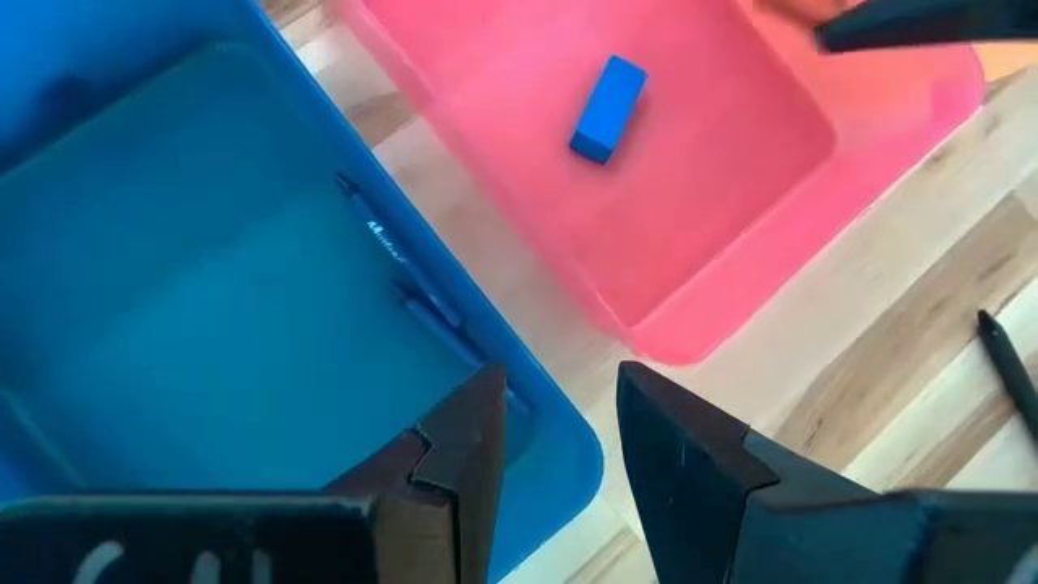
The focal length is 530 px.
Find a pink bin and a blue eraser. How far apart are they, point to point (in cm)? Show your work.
Pink bin: at (780, 130), depth ~ 26.9 cm
Blue eraser: at (613, 96), depth ~ 24.9 cm
Offset across the image ~ 9.0 cm
Depth offset = 26.9 - 24.9 = 2.0 cm
Straight-line distance = sqrt(offset across the image**2 + depth offset**2) = sqrt(9.0**2 + 2.0**2) = 9.2 cm
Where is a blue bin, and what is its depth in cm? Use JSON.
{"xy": [221, 359], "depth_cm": 22.7}
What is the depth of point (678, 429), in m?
0.08
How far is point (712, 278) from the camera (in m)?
0.26
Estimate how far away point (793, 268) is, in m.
0.19
